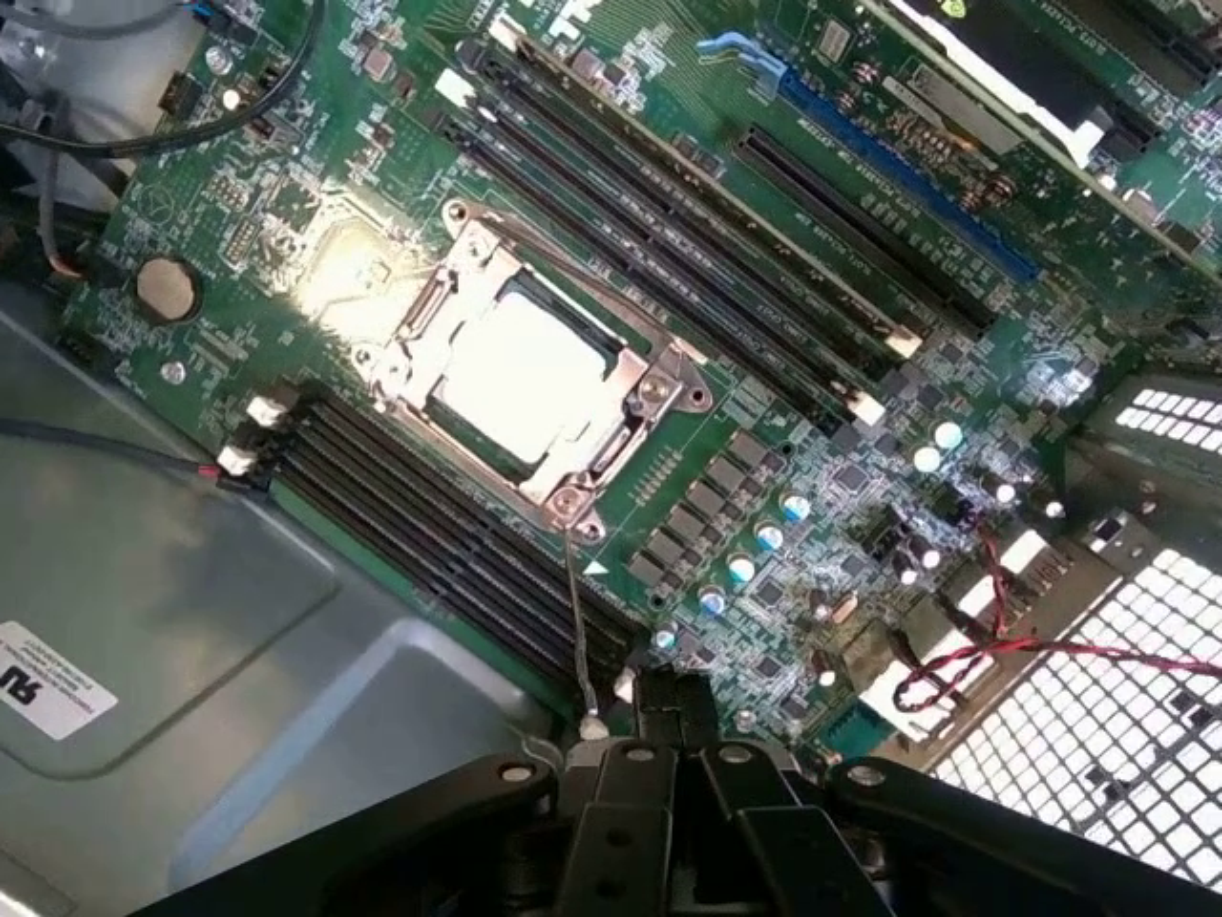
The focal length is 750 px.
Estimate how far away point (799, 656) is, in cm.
24.9
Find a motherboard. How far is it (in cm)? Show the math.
Position in the image: (715, 310)
Edge pixels: (119, 380), (1116, 380)
Apparent size = 1116 - 119 = 997 px
Actual size ~ 32.2 cm
Depth = focal length * actual size / apparent size = 750 * 32.2 / 997 = 24.2 cm
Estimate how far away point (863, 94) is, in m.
0.181
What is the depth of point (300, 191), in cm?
23.7
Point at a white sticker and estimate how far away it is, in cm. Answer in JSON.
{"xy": [44, 686], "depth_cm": 15.9}
